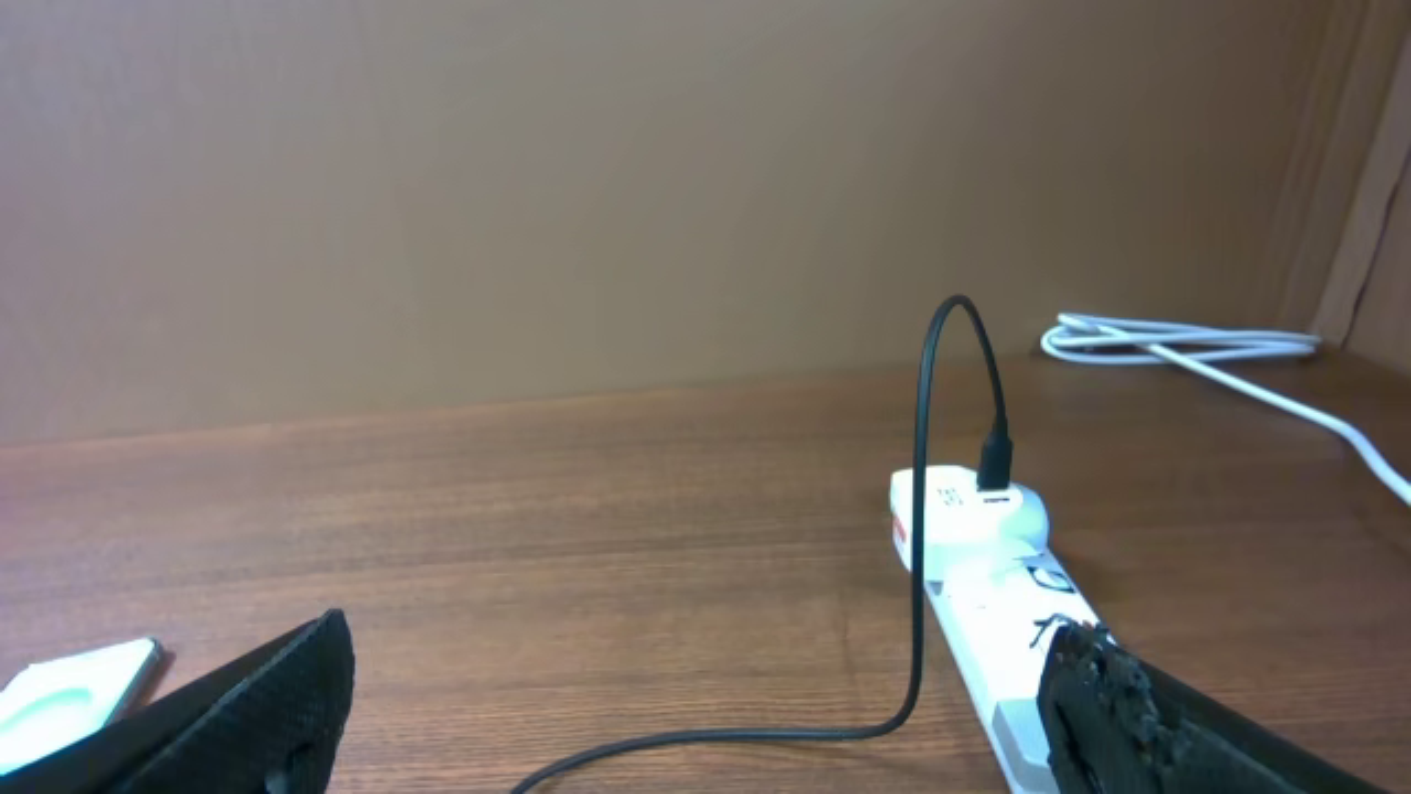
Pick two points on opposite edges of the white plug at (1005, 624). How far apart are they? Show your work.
Physical span ≈ 6.7 cm
Endpoints: (952, 647), (1080, 593)
Apparent span = √((1080 − 952)² + (647 − 593)²) = 139 px
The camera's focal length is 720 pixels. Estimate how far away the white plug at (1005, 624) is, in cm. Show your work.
Distance from the camera = focal length × physical span / apparent span = 720 × 6.7 / 139 = 34.7 cm
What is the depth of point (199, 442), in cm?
61.5
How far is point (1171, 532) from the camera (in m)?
0.398
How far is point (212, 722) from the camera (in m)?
0.068
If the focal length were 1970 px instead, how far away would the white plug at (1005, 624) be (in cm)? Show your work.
Distance from the camera = focal length × physical span / apparent span = 1970 × 6.7 / 139 = 95.0 cm
